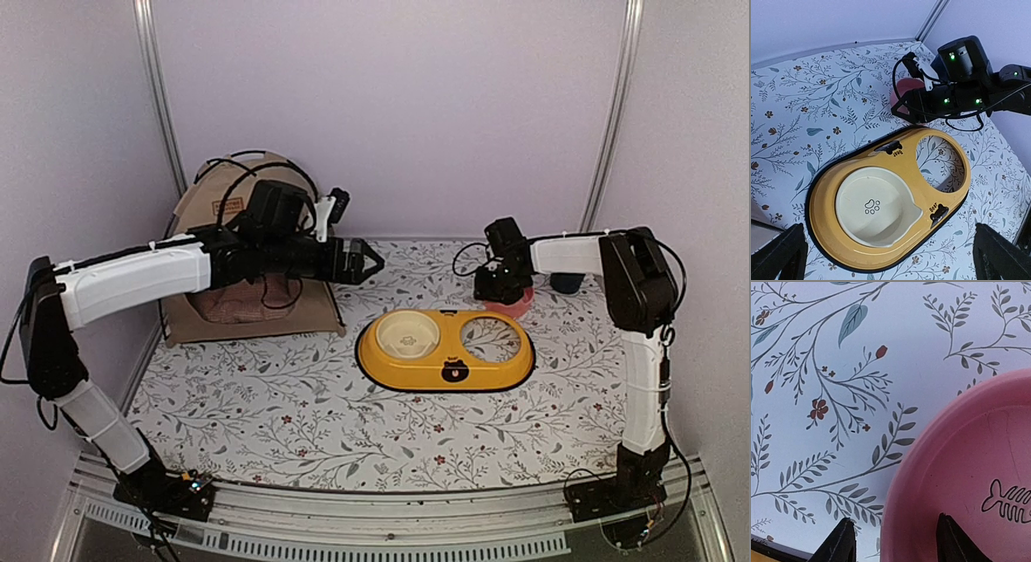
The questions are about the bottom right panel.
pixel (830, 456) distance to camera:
4.7 inches.
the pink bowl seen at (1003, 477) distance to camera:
3.6 inches.
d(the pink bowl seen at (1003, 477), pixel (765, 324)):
7.8 inches.
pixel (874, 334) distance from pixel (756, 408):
3.9 inches.
